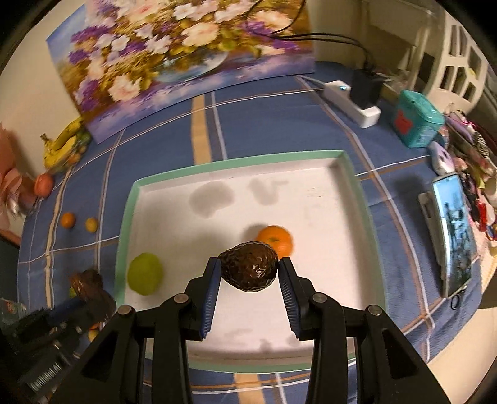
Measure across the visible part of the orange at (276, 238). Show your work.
Physical size ≈ 3.5 cm
Endpoints: (263, 228), (291, 251)
Size in pixels = √((291 - 263)² + (251 - 228)²) = 36 px
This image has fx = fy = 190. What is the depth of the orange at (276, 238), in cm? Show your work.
Distance from the camera = focal length · physical size / size in pixels = 190 · 3.5 / 36 = 18.5 cm
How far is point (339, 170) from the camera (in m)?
0.221
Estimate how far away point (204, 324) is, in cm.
6.6
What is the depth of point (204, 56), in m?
0.287
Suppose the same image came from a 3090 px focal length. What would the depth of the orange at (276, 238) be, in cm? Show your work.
Distance from the camera = focal length · physical size / size in pixels = 3090 · 3.5 / 36 = 300.4 cm
